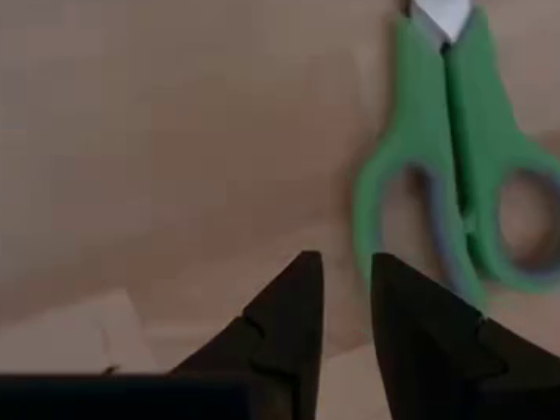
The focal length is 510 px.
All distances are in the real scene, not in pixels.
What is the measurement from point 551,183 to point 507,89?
3.4 centimetres

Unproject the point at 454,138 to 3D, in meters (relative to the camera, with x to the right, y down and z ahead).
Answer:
(0.051, -0.021, 0.144)

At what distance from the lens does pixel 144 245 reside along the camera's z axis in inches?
5.57

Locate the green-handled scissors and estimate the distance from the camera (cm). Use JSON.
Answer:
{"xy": [465, 172], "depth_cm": 14.4}

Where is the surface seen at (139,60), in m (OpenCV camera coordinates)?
(-0.034, -0.037, 0.125)

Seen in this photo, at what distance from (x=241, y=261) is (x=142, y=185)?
3.6cm

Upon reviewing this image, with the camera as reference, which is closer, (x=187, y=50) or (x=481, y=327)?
(x=481, y=327)

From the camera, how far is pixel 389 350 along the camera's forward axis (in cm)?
8.9

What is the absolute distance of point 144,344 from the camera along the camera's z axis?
151 mm

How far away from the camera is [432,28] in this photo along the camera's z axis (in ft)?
0.426

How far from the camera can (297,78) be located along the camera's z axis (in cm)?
13.4

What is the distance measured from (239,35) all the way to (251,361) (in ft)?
0.298

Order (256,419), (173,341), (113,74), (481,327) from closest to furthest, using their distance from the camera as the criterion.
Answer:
(256,419) < (481,327) < (113,74) < (173,341)

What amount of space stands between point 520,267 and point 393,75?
78 mm

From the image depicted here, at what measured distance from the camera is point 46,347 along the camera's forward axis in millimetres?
146

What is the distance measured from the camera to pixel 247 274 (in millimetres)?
150

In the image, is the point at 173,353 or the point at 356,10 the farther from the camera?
the point at 173,353

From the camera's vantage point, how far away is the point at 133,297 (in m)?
0.146
